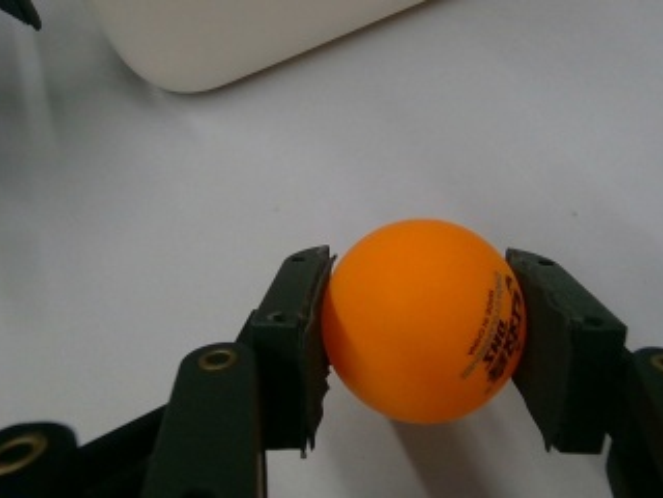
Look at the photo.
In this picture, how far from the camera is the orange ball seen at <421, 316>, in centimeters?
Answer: Approximately 6.4 centimeters.
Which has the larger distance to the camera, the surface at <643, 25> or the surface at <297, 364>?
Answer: It's the surface at <643, 25>.
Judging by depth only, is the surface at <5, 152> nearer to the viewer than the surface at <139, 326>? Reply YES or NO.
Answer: NO
